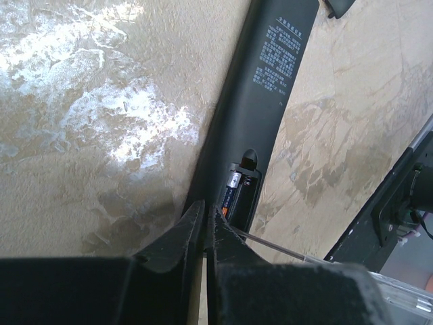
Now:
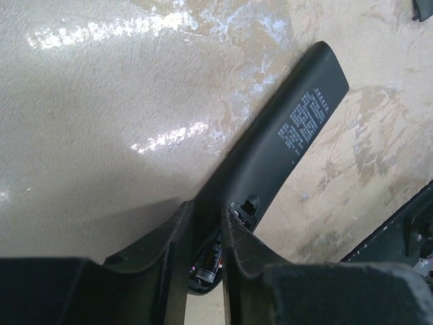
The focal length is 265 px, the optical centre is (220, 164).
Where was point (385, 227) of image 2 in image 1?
[350, 231]
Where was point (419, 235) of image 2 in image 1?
[390, 225]
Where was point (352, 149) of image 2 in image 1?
[289, 179]
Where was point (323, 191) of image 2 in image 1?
[263, 233]
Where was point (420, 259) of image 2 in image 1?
[399, 239]
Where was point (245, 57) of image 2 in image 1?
[105, 153]
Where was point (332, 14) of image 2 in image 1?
[215, 55]
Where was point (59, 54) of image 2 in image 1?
out of view
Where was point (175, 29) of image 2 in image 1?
out of view
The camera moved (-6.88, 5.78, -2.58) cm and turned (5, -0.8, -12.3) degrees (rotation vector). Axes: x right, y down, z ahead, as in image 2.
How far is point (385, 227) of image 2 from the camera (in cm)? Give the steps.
In image 1: (350, 231)
Lens distortion: small
Without the rotation = (350, 231) rotated by (-5, 0.8, 12.3) degrees = (338, 285)
Shift in y = 285 - 227 = 58 px
Pixels from centre = 285 - 164 = 121 px
Depth = (focal length × move down - pixels from centre × move ahead) / shift = (265 × 5.78 - 121 × (-2.58)) / 58 = (1531.7 - (-312.18)) / 58 = 1843.88 / 58 = 31.8 cm
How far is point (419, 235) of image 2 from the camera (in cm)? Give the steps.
In image 1: (390, 225)
Lens distortion: small
Without the rotation = (390, 225) rotated by (-5, 0.8, 12.3) degrees = (380, 287)
Shift in y = 287 - 235 = 52 px
Pixels from centre = 287 - 164 = 123 px
Depth = (focal length × move down - pixels from centre × move ahead) / shift = (265 × 5.78 - 123 × (-2.58)) / 52 = (1531.7 - (-317.34)) / 52 = 1849.04 / 52 = 35.6 cm
